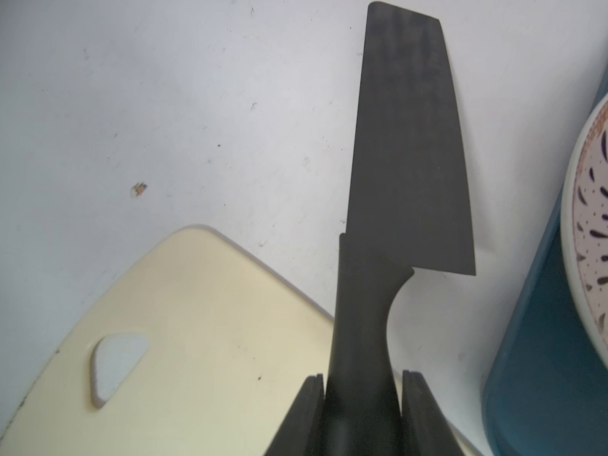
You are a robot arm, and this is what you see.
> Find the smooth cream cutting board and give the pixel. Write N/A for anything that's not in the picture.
x=205, y=316
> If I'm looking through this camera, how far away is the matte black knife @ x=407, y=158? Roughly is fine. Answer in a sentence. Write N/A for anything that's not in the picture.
Along the camera's viewing axis, the matte black knife @ x=407, y=158 is 5 inches out.
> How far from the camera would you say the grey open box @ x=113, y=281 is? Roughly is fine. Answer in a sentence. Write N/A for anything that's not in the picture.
N/A
